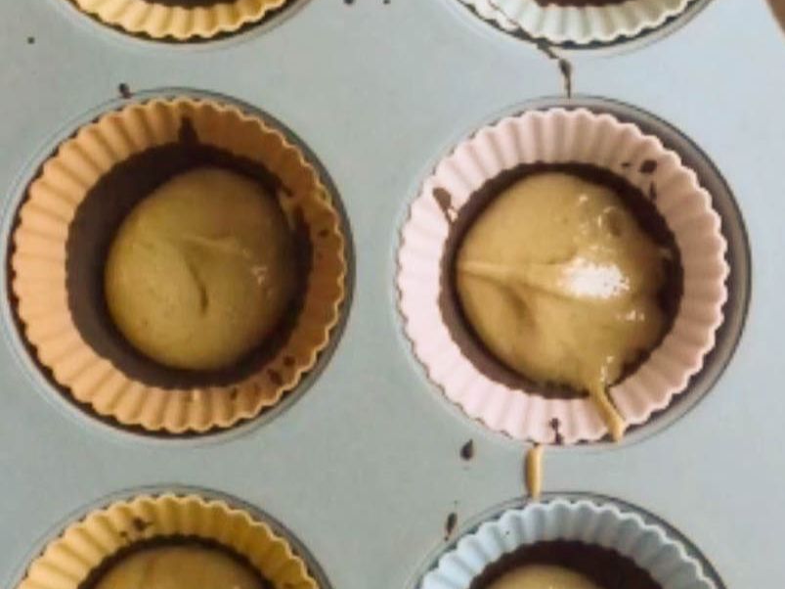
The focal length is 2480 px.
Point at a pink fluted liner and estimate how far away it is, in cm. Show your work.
Position in the image: (569, 153)
Endpoints: (477, 421), (642, 132)
Size in the image = √((642 − 477)² + (421 − 132)²) = 333 px
Real size ≈ 7.1 cm
Depth = focal length × real size ÷ size in the image = 2480 × 7.1 ÷ 333 = 52.9 cm
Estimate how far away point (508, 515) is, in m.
0.524
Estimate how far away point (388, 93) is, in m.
0.524
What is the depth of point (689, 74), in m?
0.523
